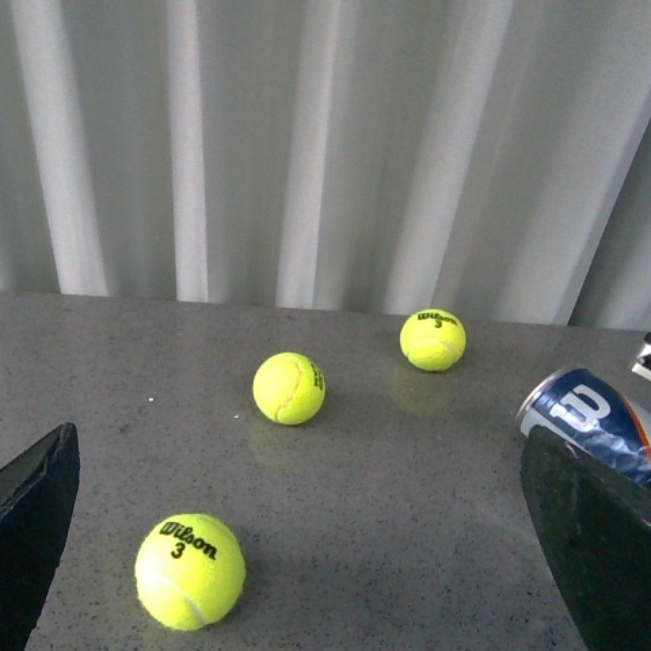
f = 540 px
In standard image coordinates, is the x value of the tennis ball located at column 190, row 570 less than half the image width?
yes
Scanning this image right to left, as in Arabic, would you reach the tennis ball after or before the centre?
after
